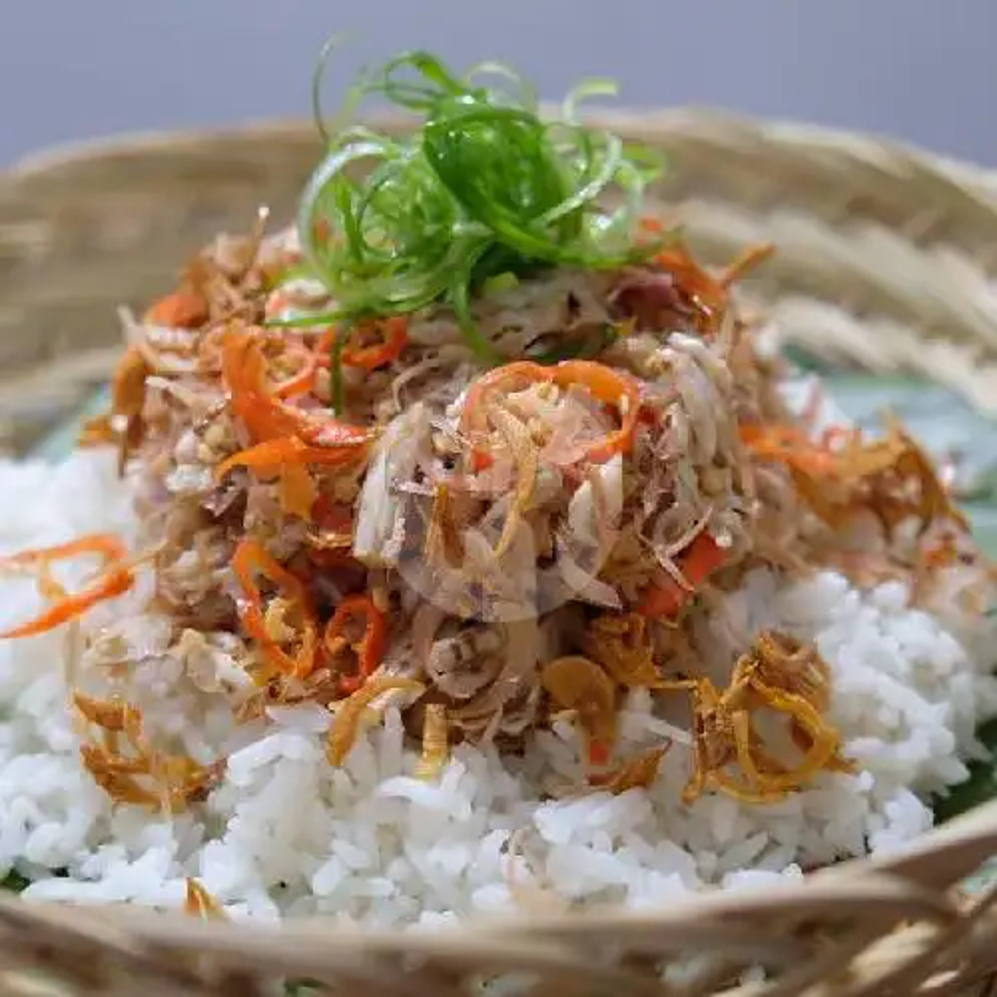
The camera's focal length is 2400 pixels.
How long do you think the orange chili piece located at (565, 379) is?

Estimated 2.5 cm.

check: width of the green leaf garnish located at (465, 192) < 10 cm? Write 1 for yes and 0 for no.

1

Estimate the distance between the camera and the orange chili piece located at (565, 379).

The depth is 34.5 cm.

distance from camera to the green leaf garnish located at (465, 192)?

That's 35.8 cm.

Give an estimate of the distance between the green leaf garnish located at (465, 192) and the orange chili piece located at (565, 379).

Best guess: 3.5 cm.

